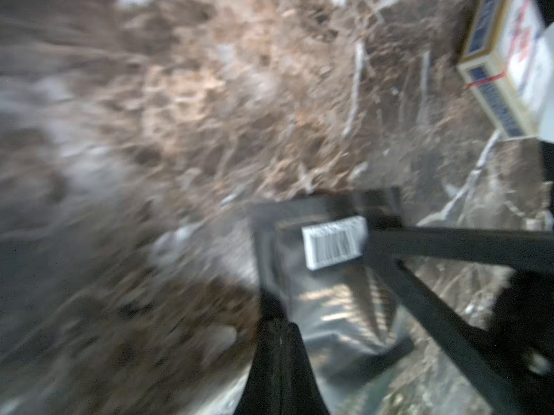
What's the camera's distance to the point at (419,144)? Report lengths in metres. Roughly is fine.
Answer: roughly 0.13 metres
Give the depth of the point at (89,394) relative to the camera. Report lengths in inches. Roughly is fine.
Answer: roughly 3 inches
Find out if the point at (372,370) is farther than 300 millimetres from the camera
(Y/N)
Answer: N
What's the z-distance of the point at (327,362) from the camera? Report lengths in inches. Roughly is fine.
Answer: roughly 4 inches
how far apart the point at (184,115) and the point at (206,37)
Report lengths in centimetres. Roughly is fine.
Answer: roughly 3 centimetres
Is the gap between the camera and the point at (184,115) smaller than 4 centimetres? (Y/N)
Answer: N
